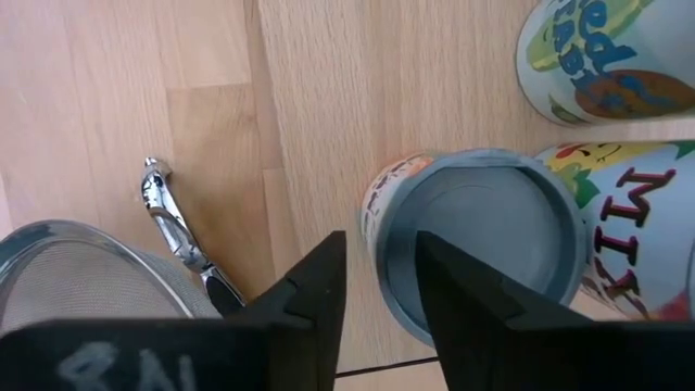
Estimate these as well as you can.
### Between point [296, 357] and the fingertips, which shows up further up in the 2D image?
In the 2D image, the fingertips appear further up.

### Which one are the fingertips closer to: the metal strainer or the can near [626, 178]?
The can sits closer.

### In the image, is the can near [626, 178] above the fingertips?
Yes.

